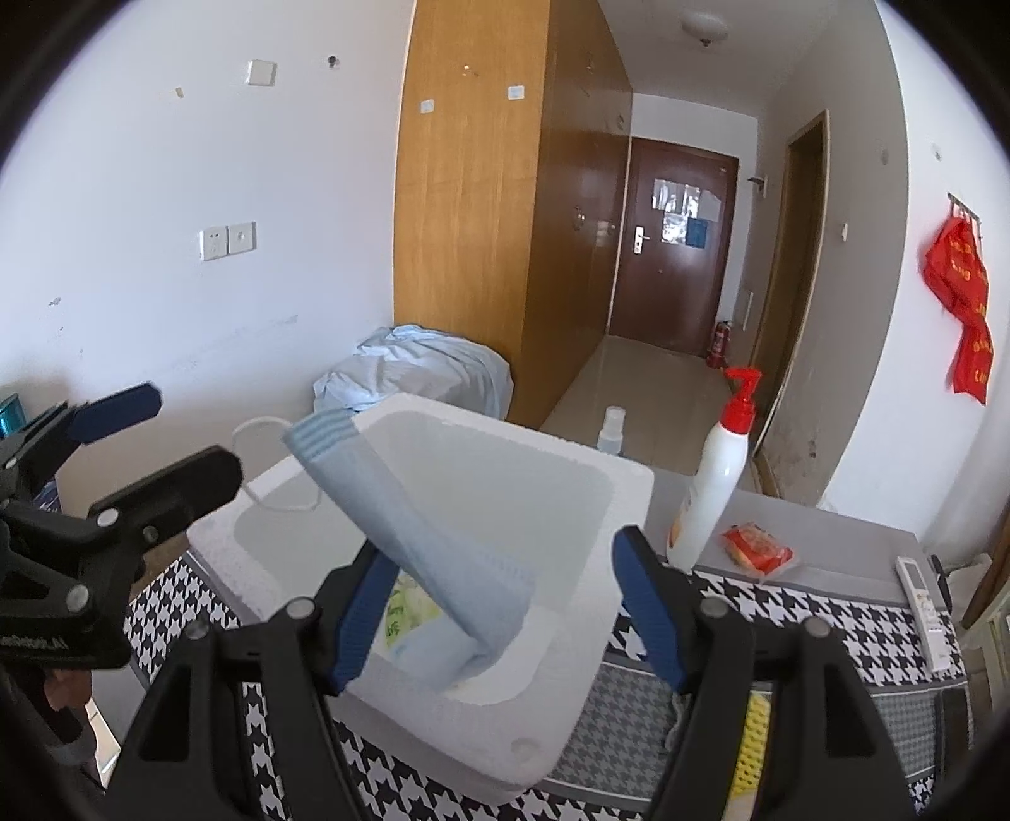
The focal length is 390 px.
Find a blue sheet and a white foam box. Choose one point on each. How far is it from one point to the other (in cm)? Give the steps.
Blue sheet: at (417, 367), depth ≈ 129.4 cm
White foam box: at (569, 455), depth ≈ 21.4 cm
Difference across the image ≈ 40.9 cm
Depth difference = 129.4 - 21.4 = 108.0 cm
Straight-line distance = √(difference across the image² + depth difference²) = √(40.9² + 108.0²) = 115.5 cm
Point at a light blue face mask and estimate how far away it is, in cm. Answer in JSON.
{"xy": [430, 544], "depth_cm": 10.9}
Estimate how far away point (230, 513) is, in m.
0.145
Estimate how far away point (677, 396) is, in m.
2.573
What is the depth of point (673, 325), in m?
3.409
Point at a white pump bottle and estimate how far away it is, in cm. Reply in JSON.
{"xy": [714, 487], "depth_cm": 28.8}
